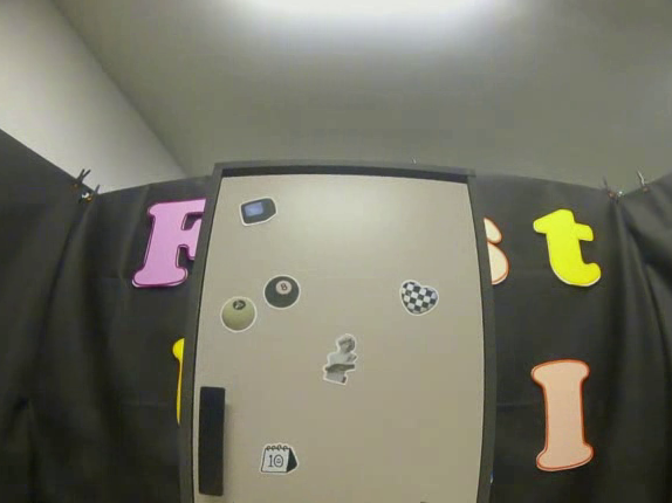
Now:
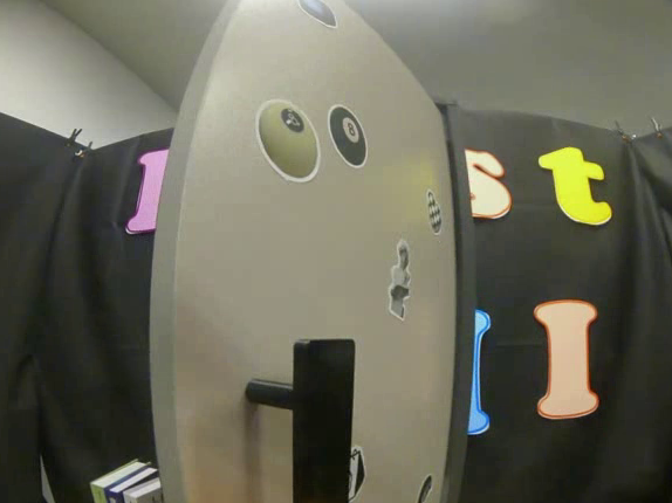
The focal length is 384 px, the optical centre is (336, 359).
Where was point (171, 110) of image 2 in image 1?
[177, 164]
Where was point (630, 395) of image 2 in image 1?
[621, 444]
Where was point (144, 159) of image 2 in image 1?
[154, 210]
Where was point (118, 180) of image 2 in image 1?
[126, 229]
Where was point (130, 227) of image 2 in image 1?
[137, 280]
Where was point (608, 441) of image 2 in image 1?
[602, 488]
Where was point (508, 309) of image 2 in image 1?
[507, 372]
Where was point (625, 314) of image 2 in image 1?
[615, 368]
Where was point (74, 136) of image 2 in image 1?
[82, 177]
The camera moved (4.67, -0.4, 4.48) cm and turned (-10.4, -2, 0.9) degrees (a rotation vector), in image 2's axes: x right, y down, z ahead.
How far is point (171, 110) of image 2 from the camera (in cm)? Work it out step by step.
Match in image 1: (177, 164)
Lens distortion: too large to triangulate
Depth ≈ 192.2 cm
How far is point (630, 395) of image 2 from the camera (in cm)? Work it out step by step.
Match in image 1: (621, 444)
Lens distortion: too large to triangulate
Depth ≈ 70.4 cm
